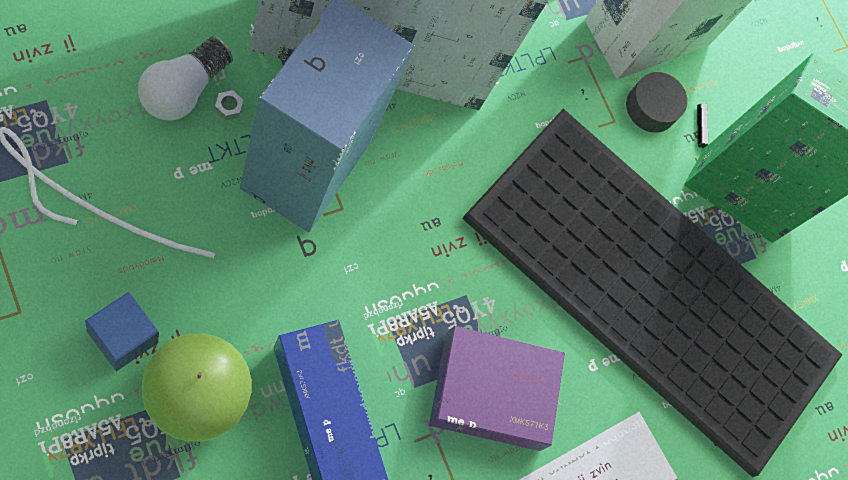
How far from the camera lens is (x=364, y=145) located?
0.90 meters

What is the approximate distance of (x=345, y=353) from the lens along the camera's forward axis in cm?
84.5

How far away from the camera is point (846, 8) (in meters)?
1.09

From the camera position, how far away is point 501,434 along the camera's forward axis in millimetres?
865

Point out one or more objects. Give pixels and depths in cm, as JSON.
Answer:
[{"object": "bulb", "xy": [181, 79], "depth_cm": 88.0}, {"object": "box", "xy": [497, 389], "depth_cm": 87.3}]

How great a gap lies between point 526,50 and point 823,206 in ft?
0.89

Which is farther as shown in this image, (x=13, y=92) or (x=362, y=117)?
(x=13, y=92)

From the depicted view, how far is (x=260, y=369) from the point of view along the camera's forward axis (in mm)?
869

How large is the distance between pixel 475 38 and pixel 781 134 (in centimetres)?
23.4

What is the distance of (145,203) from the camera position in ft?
2.92

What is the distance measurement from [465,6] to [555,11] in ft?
0.69

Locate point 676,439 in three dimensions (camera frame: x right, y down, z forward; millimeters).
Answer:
(195, 154, 923)

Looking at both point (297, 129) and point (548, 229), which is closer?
point (297, 129)

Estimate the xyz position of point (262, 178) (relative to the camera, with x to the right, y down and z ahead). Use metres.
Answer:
(-0.117, -0.045, 0.867)

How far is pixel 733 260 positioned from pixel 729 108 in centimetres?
14.4

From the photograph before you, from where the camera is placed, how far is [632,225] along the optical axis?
3.131ft

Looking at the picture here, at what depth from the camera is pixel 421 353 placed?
0.90m

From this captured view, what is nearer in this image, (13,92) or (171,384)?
(171,384)
